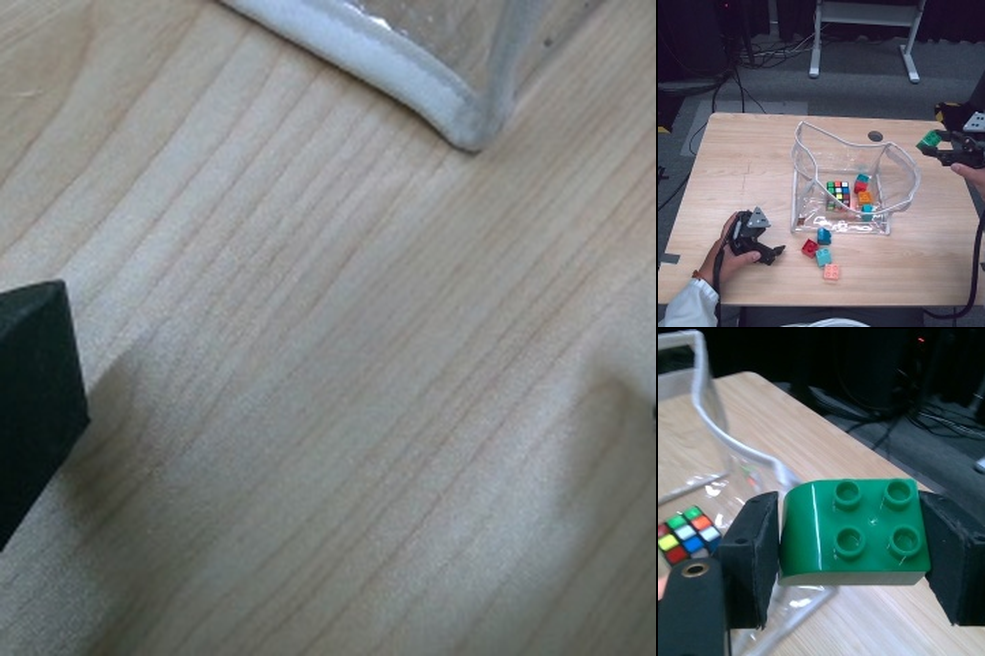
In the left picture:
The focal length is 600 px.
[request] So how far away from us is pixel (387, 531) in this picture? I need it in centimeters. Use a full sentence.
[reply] In camera coordinates, pixel (387, 531) has a depth of 9.1 centimeters.
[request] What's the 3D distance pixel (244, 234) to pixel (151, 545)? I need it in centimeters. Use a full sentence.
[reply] The distance from pixel (244, 234) to pixel (151, 545) is 5.5 centimeters.
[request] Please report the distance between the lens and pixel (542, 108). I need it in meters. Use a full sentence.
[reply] Looking through the camera, pixel (542, 108) is about 0.120 meters away.
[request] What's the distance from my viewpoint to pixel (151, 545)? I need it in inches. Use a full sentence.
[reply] Relative to the camera, pixel (151, 545) sits at a depth of 3.5 inches.
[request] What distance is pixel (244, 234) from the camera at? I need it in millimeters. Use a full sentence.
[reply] In this image, the depth of pixel (244, 234) is roughly 109 millimeters.
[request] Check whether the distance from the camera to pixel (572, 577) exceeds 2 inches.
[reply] Yes.
